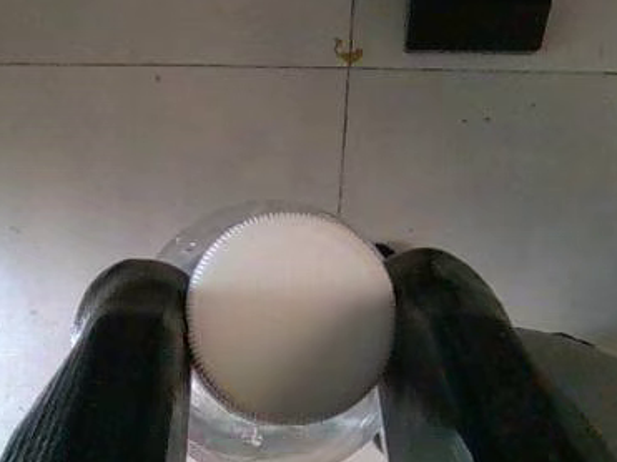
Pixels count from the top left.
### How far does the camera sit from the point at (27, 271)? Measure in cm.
66.8 cm

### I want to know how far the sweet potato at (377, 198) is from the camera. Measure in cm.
I can't see the sweet potato here.

